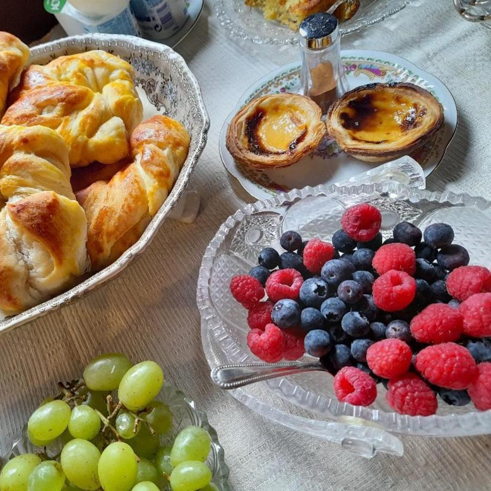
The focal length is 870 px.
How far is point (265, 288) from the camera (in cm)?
48.0
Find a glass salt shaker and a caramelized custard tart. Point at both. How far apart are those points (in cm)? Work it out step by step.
Glass salt shaker: pixel (321, 60), depth ≈ 57.9 cm
Caramelized custard tart: pixel (383, 120), depth ≈ 55.7 cm
Offset across the image ≈ 5.7 cm
Depth offset = 57.9 − 55.7 = 2.2 cm
Straight-line distance = √(offset across the image² + depth offset²) = √(5.7² + 2.2²) = 6.1 cm
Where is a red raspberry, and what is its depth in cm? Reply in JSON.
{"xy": [447, 365], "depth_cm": 41.4}
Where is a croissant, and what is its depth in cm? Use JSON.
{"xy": [133, 190], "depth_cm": 53.9}
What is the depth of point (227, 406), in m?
0.51
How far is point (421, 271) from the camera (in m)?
0.46
